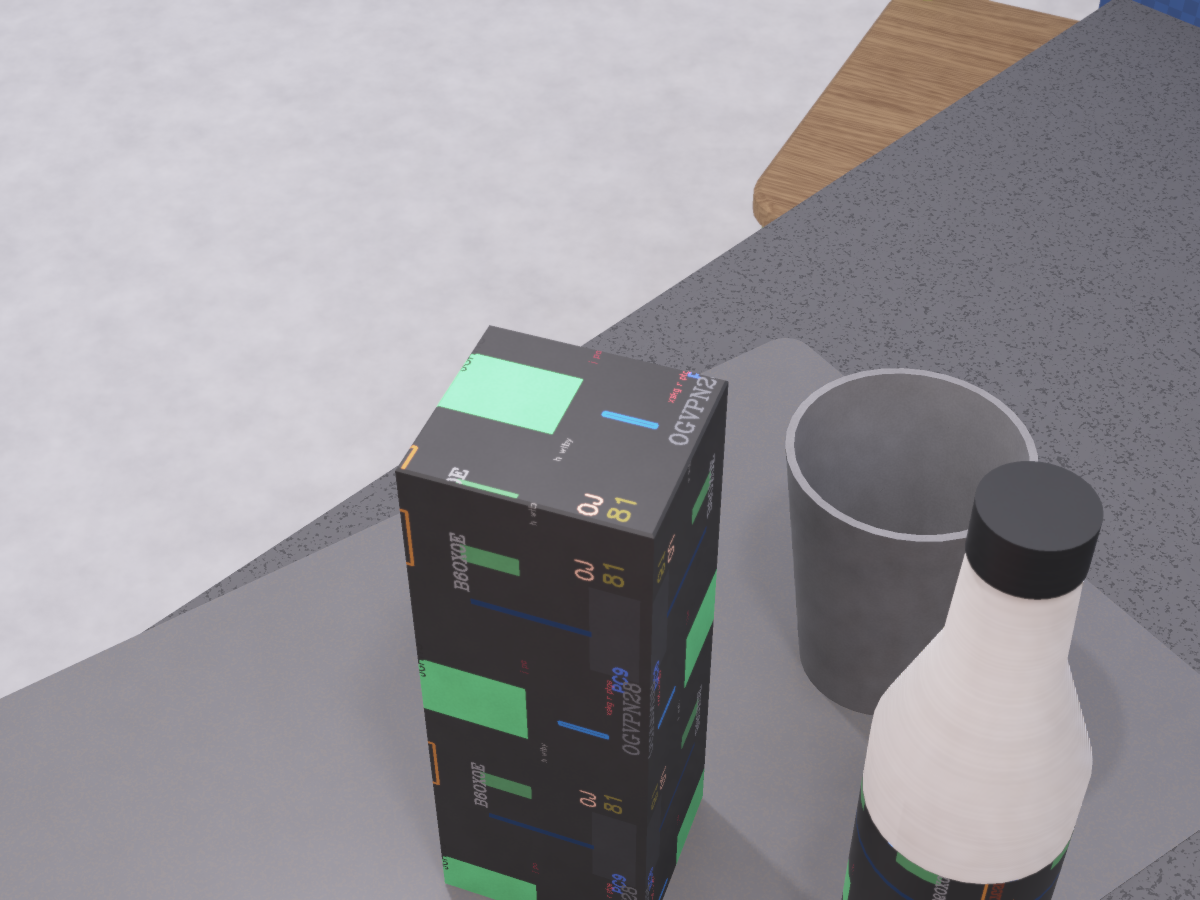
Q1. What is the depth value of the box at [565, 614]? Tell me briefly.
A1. The camera is 47.6 centimeters from the box at [565, 614].

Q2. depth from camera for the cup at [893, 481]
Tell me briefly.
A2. 65.7 centimeters or so.

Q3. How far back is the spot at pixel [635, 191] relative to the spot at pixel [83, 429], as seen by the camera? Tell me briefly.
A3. The gap is 32.4 centimeters.

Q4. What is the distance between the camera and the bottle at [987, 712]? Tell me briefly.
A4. Depth: 43.8 centimeters.

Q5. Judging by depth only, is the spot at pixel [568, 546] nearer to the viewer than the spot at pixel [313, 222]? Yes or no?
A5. yes

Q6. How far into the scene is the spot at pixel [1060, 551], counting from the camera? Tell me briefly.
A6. Around 39.9 centimeters.

